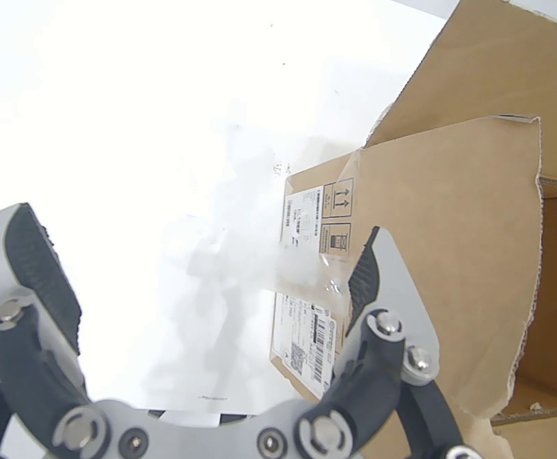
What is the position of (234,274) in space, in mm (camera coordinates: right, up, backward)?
(-55, -56, -410)

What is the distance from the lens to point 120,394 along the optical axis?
1.176ft

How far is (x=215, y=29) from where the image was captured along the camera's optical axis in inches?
15.62

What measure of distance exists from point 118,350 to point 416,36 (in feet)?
1.96

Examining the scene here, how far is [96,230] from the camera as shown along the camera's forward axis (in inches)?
13.63

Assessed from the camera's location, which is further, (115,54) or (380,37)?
(380,37)

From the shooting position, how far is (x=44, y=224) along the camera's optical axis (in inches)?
12.74

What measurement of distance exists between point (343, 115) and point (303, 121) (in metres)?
0.06

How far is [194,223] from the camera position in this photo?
1.282ft

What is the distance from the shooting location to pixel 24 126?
313mm

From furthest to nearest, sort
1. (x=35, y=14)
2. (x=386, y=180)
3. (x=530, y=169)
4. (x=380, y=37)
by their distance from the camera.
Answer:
(x=380, y=37) > (x=35, y=14) > (x=386, y=180) > (x=530, y=169)

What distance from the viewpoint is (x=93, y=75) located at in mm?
341

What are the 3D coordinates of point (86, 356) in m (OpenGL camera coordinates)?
(-0.218, -0.149, -0.343)

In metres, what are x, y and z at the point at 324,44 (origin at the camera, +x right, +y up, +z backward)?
(0.064, 0.254, -0.453)

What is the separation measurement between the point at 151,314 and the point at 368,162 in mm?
286

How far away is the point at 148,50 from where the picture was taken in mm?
365

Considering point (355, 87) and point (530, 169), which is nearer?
point (530, 169)

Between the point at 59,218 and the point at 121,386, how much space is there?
0.21 metres

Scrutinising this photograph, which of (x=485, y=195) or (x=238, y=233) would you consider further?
(x=238, y=233)

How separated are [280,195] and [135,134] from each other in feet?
0.65

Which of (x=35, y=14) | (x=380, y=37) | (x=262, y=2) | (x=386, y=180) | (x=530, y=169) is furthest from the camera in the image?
(x=380, y=37)

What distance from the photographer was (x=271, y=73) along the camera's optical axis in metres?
0.43

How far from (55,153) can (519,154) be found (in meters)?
0.40
